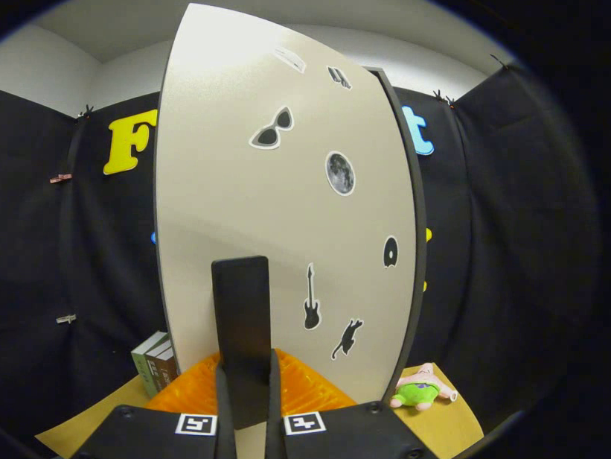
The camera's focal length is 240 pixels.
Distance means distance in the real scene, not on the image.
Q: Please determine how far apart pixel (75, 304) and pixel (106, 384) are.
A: About 0.466 m
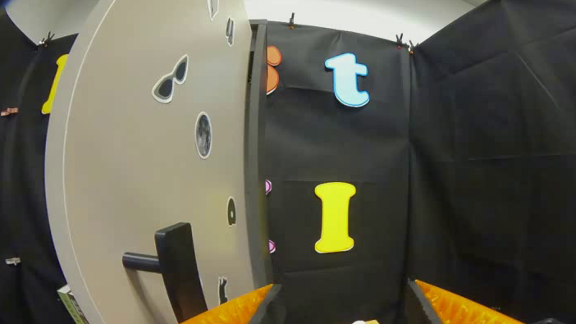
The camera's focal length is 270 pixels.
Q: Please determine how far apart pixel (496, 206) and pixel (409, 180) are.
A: About 0.460 m
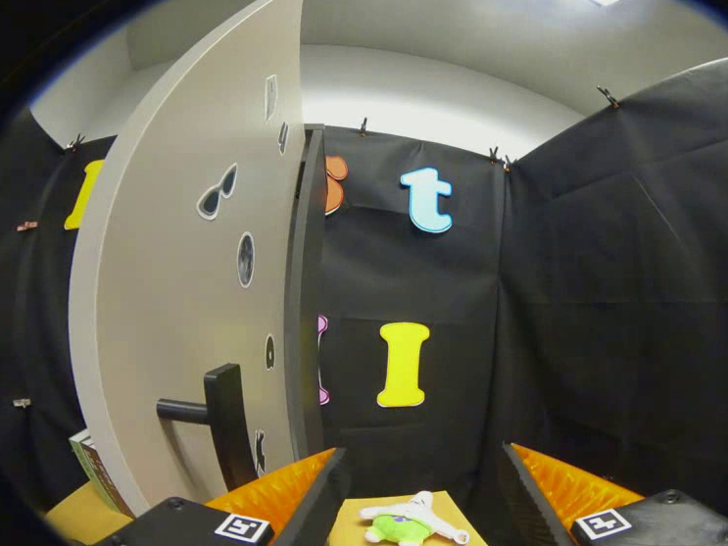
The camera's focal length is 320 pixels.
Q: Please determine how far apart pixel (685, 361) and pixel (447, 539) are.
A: About 0.678 m
